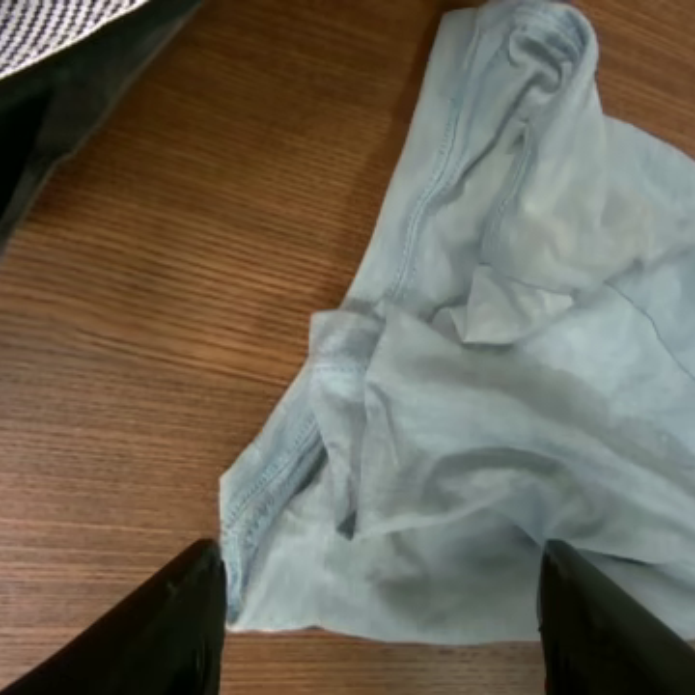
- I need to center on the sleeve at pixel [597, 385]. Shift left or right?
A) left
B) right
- B
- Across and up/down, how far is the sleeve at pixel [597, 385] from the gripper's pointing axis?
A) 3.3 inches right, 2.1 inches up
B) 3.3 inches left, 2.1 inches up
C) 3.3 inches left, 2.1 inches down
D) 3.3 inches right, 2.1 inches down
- D
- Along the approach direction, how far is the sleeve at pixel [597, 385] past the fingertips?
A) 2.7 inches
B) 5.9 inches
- B
